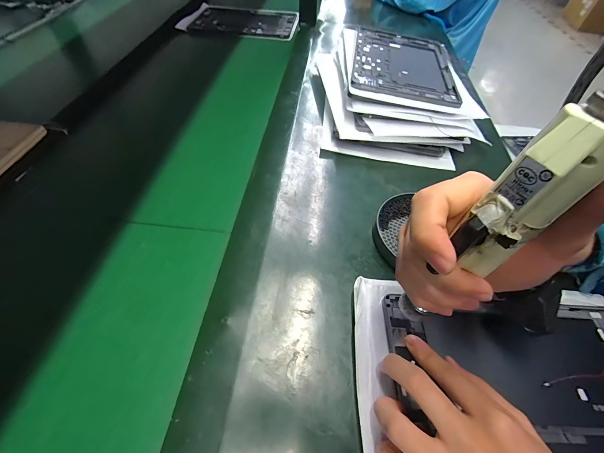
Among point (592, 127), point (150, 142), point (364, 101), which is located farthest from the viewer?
point (150, 142)

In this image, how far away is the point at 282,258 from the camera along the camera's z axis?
0.988 ft

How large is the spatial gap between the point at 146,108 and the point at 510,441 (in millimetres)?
1164

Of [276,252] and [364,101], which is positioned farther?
[364,101]

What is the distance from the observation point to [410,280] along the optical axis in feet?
0.627

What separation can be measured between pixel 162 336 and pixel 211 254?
93mm

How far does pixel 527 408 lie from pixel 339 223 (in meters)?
0.236

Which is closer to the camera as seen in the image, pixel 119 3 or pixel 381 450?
pixel 381 450

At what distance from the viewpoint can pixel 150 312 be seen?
27.9 centimetres

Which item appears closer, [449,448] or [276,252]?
[449,448]

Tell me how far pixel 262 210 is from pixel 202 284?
0.351 feet

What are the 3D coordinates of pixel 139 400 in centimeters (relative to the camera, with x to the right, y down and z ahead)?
(-13.3, 14.3, 22.9)

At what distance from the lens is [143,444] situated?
0.207 m

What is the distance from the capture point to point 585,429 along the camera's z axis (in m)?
0.226

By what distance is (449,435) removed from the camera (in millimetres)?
178

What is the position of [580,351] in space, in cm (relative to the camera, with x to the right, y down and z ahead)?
(26.4, 11.9, 26.5)

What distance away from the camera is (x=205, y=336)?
248mm

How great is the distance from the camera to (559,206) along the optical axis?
0.130 meters

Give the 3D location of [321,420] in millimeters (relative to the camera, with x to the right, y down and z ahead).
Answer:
(15, 151, 218)

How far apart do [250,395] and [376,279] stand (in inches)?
6.30

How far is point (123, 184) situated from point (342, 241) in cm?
100.6

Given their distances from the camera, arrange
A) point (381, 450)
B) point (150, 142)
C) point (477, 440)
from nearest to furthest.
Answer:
point (477, 440), point (381, 450), point (150, 142)

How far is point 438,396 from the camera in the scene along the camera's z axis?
0.190m
